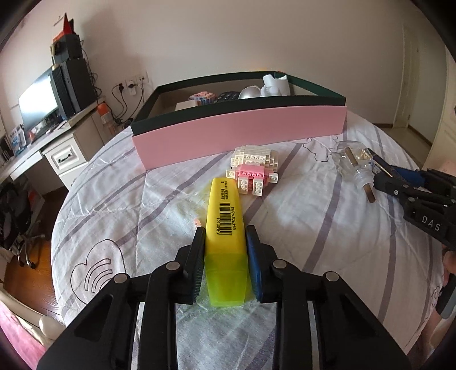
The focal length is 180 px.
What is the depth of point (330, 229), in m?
0.110
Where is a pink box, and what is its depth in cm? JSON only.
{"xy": [205, 136], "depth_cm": 18.1}
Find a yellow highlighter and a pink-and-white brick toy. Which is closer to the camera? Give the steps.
Yellow highlighter: at (225, 249), depth ≈ 9.5 cm
Pink-and-white brick toy: at (254, 165), depth ≈ 14.1 cm
Comparison: 9.5 < 14.1
Answer: yellow highlighter
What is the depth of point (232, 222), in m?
0.111
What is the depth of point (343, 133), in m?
0.212
